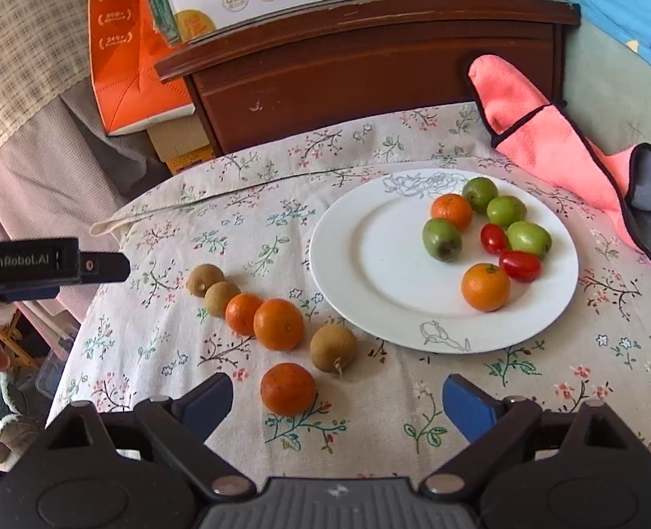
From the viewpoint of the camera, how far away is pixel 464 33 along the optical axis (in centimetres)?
32.6

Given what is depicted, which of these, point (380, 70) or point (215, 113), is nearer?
point (380, 70)

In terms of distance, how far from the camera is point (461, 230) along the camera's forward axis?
0.883ft

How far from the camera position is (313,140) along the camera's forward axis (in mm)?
389

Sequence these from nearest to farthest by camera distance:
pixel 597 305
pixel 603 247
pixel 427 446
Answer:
pixel 427 446 < pixel 597 305 < pixel 603 247

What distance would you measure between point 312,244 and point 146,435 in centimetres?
21.9

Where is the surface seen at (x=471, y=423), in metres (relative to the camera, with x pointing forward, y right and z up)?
(0.098, 0.045, -0.048)

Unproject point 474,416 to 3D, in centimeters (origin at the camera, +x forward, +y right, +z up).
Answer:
(9.7, 4.5, -4.5)

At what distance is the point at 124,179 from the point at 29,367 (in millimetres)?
580

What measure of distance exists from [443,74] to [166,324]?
1.274 ft

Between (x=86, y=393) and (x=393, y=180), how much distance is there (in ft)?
1.11

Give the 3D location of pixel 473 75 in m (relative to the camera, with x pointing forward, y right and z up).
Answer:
(0.341, 0.160, 0.213)

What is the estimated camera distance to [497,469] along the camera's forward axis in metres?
0.06

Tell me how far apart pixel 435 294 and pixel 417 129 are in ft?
0.72

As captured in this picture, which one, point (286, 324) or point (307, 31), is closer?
point (286, 324)

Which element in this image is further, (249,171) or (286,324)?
(249,171)

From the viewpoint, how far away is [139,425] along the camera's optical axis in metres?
0.07

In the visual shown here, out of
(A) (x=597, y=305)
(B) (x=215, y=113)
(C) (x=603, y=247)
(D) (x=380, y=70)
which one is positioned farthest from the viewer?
(B) (x=215, y=113)

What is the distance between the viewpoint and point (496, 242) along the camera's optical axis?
0.24 meters

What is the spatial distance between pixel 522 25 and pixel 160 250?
0.48 m

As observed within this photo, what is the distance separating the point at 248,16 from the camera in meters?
0.35

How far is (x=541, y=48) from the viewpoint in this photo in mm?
325

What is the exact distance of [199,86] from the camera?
1.232 ft
